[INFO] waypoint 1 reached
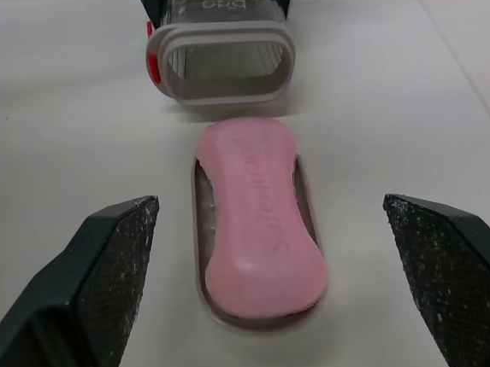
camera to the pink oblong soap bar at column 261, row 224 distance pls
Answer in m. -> 0.121
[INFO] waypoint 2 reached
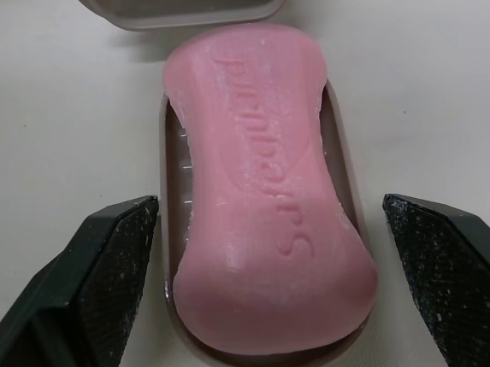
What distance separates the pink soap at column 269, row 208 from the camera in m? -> 0.078
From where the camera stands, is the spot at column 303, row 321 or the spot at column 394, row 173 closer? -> spot at column 303, row 321
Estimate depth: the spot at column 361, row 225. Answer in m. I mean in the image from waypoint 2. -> 0.100
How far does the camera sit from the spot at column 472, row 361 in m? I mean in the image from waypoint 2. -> 0.065
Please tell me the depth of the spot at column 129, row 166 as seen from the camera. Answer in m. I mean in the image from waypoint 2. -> 0.107
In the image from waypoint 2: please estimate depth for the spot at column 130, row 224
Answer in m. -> 0.078
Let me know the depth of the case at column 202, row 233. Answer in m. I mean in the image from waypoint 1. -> 0.138
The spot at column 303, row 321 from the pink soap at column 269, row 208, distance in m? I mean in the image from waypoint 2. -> 0.026
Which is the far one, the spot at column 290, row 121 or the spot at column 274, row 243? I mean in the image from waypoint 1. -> spot at column 290, row 121
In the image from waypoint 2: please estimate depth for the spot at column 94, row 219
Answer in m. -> 0.072
